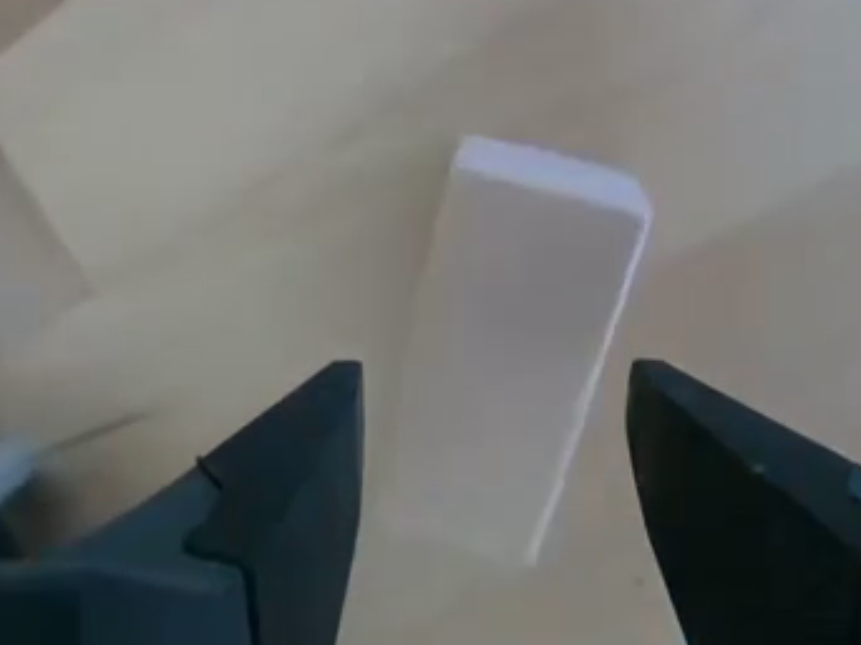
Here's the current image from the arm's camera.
The gap from the gripper tips to the pale tan bar block at pixel (517, 336) is around 37 millimetres.
